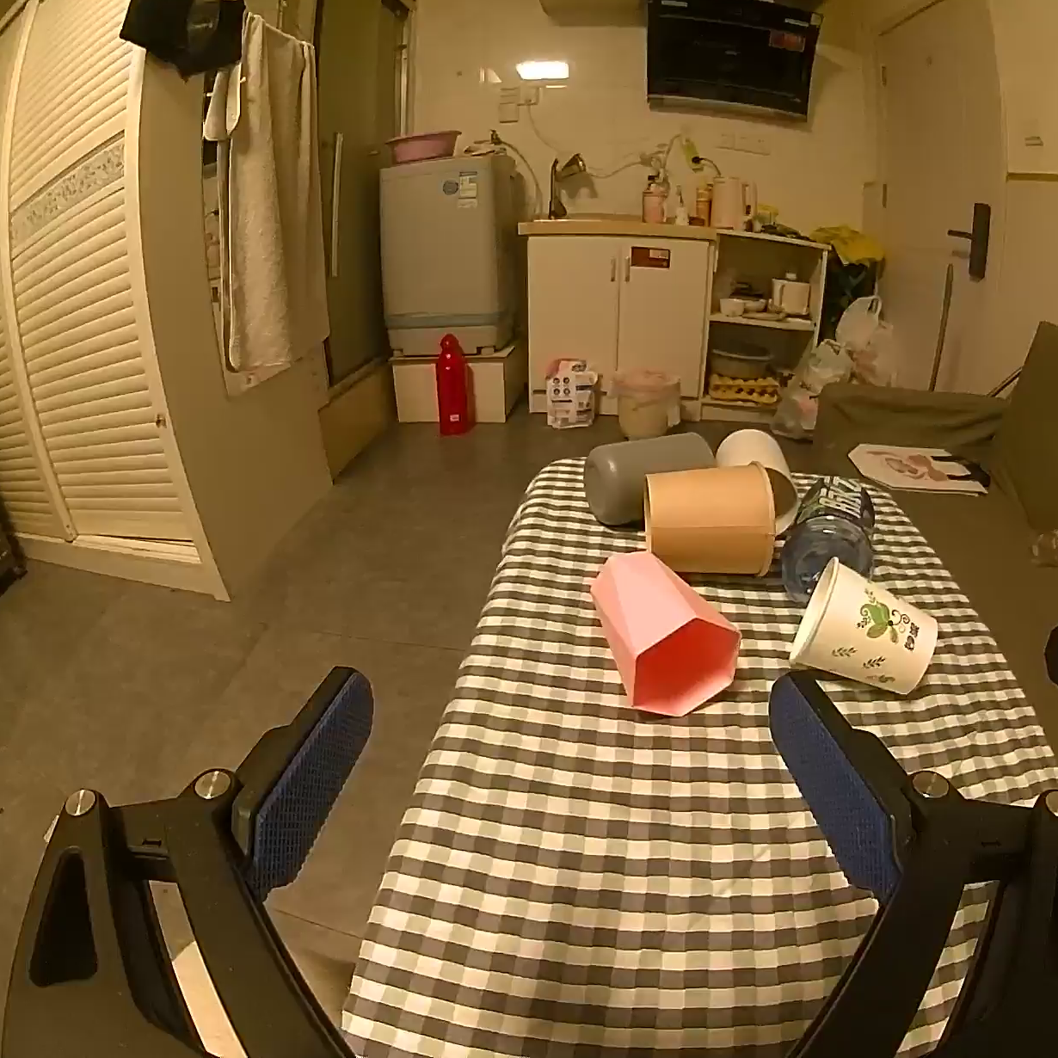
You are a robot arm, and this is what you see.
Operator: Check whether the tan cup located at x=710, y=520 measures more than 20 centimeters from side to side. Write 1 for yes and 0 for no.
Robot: 0
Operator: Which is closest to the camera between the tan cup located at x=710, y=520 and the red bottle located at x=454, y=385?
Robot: tan cup
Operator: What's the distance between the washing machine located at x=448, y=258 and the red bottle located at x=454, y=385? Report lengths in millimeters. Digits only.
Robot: 495
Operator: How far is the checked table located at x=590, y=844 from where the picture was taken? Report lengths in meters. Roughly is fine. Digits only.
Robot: 0.21
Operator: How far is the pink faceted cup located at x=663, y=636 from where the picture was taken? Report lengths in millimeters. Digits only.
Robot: 255
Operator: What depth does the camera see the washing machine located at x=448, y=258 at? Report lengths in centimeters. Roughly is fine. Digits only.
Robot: 176
